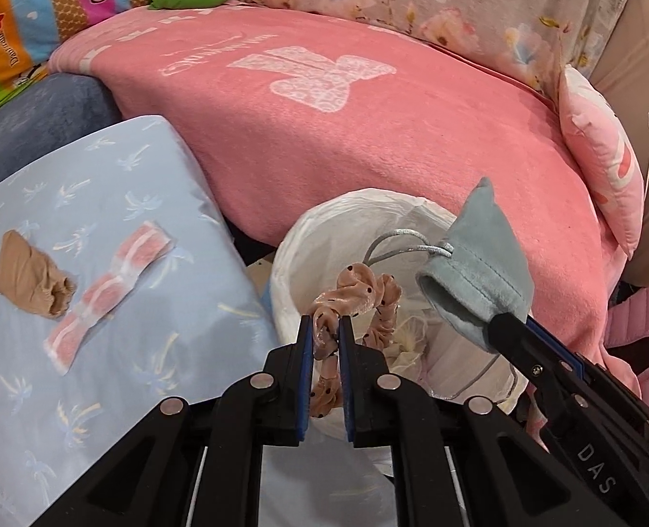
The distance from the camera to pixel (498, 138) is 38.8 centimeters.
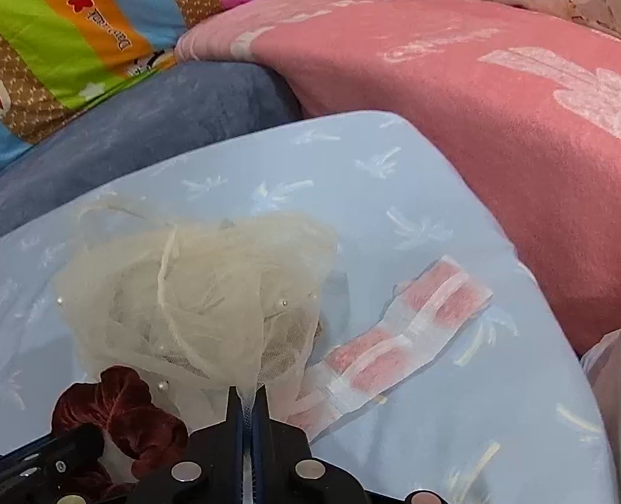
The distance from the camera to pixel (285, 411) is 16.3 centimeters.
